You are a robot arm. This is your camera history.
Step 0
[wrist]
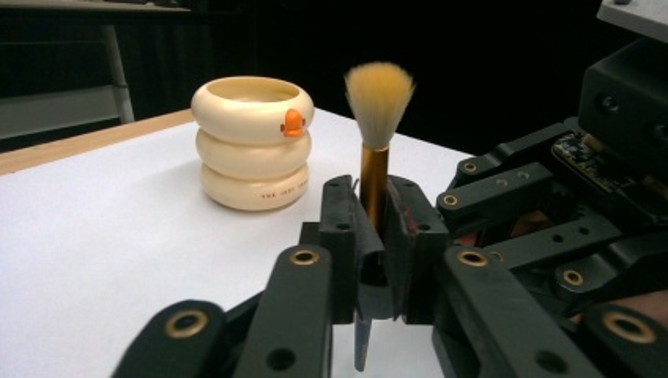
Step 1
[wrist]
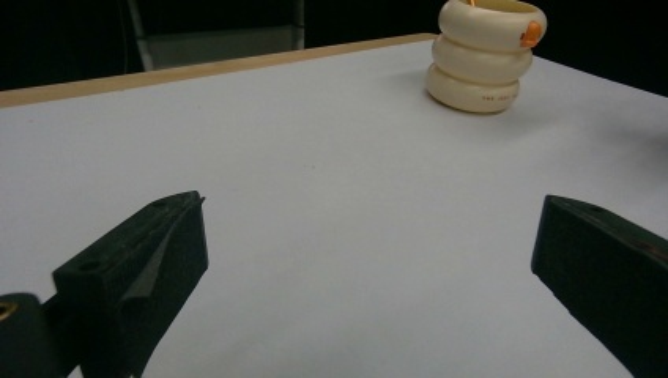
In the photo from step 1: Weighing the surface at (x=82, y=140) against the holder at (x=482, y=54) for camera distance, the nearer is the surface at (x=82, y=140).
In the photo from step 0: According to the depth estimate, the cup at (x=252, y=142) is 0.268 metres from the camera.
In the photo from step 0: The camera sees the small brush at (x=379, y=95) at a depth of 0.088 metres.
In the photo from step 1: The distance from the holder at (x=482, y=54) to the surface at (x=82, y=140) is 0.365 metres.
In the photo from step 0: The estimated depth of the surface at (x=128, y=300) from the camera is 0.217 metres.
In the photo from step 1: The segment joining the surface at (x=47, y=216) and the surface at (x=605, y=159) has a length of 0.445 metres.
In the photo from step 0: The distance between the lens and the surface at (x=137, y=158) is 0.376 metres.
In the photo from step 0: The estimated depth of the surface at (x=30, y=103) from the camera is 1.341 metres.
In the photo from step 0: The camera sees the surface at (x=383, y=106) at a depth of 0.089 metres.
